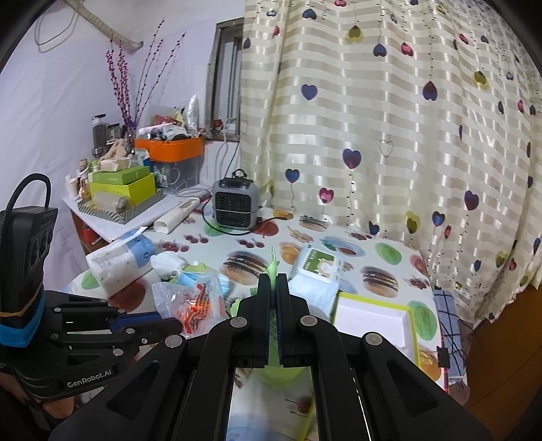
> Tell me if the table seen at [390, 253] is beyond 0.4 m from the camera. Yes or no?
Yes.
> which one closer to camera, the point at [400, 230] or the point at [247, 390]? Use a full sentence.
From the camera's viewpoint, the closer of the point at [400, 230] and the point at [247, 390] is the point at [247, 390].
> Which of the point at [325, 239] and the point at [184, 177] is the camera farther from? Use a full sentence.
Of the point at [325, 239] and the point at [184, 177], the one sitting further away is the point at [184, 177].
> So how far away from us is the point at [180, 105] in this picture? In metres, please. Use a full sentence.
The point at [180, 105] has a depth from the camera of 0.717 m.
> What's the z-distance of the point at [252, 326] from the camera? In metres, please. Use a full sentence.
The point at [252, 326] has a depth from the camera of 0.078 m.
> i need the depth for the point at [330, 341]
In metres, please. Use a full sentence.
The camera sees the point at [330, 341] at a depth of 0.064 m.
